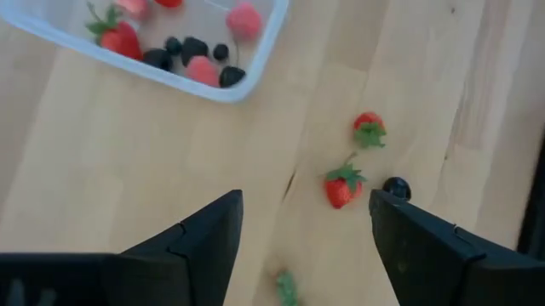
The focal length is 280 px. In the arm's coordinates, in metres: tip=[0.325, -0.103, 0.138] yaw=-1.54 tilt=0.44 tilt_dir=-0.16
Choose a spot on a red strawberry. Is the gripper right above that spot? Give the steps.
Red strawberry: at (370, 130)
Where the gripper would land: (272, 189)
Gap right in the image ≈ 0.089 m
Gap up in the image ≈ 0.054 m
Image right, in the arm's axes = (cos(yaw), sin(yaw)) = (cos(-1.54), sin(-1.54)) = (0.031, -1.000)
Image up, in the arm's axes = (-sin(yaw), cos(yaw)) = (1.000, 0.031)
Move = gap right × image right + gap up × image up = 0.089 × (0.031, -1.000) + 0.054 × (1.000, 0.031) = (0.057, -0.087) m
Target = tip + move = (0.325, -0.103) + (0.057, -0.087) = (0.382, -0.190) m
Distance to move = √(0.057² + (-0.087)²) = 0.104 m
Lined up (within 0.02 m)? 0.104 ≥ 0.02, so no
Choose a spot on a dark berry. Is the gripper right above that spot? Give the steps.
Dark berry: at (396, 186)
Where the gripper would land: (272, 189)
Gap right in the image ≈ 0.112 m
Gap up in the image ≈ 0.004 m
Image right, in the arm's axes = (cos(yaw), sin(yaw)) = (cos(-1.54), sin(-1.54)) = (0.031, -1.000)
Image up, in the arm's axes = (-sin(yaw), cos(yaw)) = (1.000, 0.031)
Move = gap right × image right + gap up × image up = 0.112 × (0.031, -1.000) + 0.004 × (1.000, 0.031) = (0.007, -0.112) m
Target = tip + move = (0.325, -0.103) + (0.007, -0.112) = (0.332, -0.215) m
Distance to move = √(0.007² + (-0.112)²) = 0.112 m
Lined up (within 0.02 m)? 0.112 ≥ 0.02, so no
